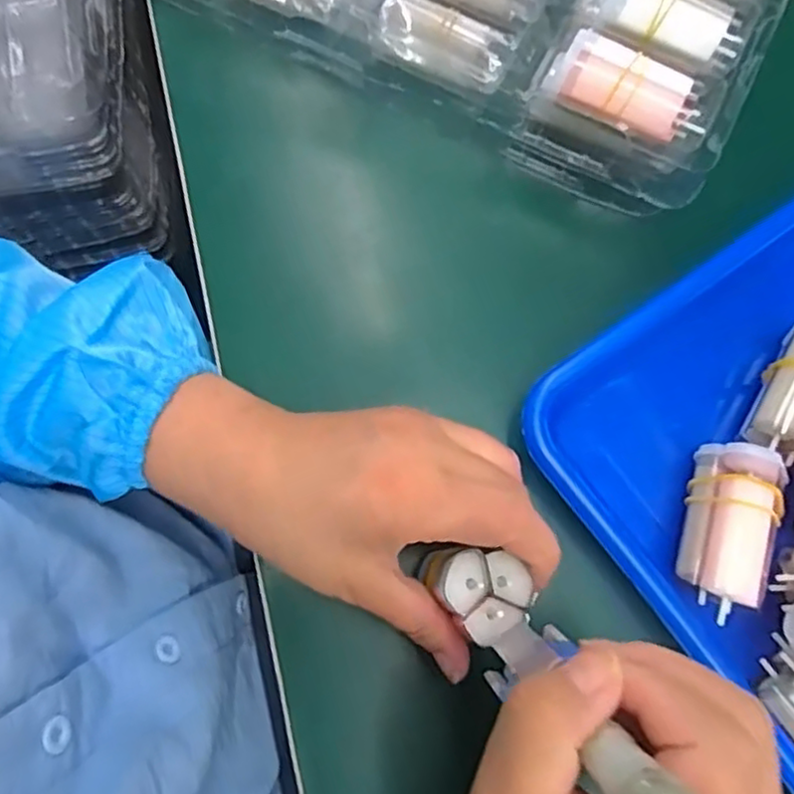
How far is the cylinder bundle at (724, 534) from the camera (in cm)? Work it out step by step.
Edges: (753, 444), (720, 624)
Physical span: about 7.8 cm
Span in pixels = sqrt((753 - 720)^2 + (624 - 444)^2) = 183 px
Focal length: about 660 px
Depth = focal length * physical span / span in pixels = 660 * 7.8 / 183 = 28.1 cm
